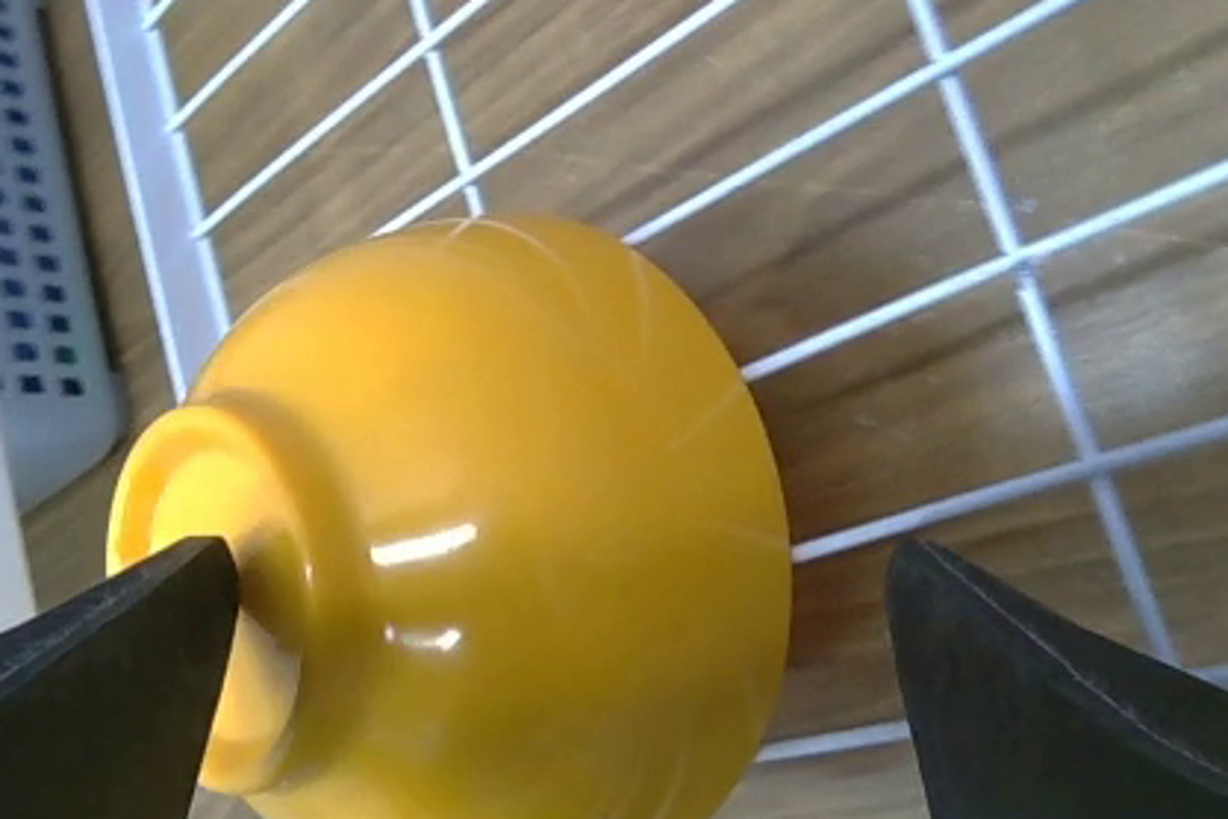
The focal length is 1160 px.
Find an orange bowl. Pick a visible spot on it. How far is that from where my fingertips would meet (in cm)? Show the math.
Where the fingertips would meet: at (559, 569), depth ≈ 14.9 cm
Orange bowl: at (472, 452), depth ≈ 13.5 cm
Forward = object depth - fingertip depth = 13.5 - 14.9 = -1.4 cm
Right of the fingertips ≈ -1.0 cm
Down from the fingertips ≈ -1.5 cm
Distance = √(forward² + right² + down²) = √((-1.4)² + (-1.0)² + (-1.5)²) = 2.3 cm
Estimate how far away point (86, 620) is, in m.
0.114
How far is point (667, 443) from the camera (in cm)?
14.3
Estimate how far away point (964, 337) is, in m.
0.193
